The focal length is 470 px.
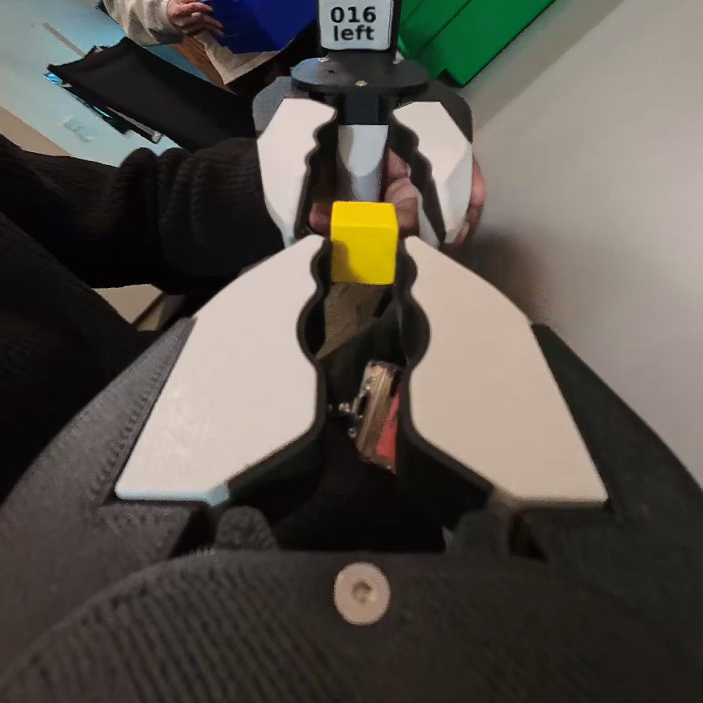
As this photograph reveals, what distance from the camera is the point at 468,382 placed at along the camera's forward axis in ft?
0.27

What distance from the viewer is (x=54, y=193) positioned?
0.36 meters

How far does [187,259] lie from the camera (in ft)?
1.37

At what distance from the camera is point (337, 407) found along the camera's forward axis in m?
0.33

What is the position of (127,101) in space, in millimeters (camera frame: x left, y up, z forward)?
(473, 536, 919)

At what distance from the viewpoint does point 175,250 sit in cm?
41.1

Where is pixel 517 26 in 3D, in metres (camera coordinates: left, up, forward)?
(-0.135, 0.267, 0.336)

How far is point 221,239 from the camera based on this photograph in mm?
385

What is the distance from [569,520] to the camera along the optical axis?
66 millimetres

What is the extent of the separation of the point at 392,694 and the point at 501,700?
0.01 meters

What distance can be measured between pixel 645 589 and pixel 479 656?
2.3cm

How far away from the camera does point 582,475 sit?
0.232ft

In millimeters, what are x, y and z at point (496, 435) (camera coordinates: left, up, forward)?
(-23, -12, 76)

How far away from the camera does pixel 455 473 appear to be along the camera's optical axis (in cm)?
7.2

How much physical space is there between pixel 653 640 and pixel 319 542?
0.23 metres

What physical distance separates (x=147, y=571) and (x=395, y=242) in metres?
0.10
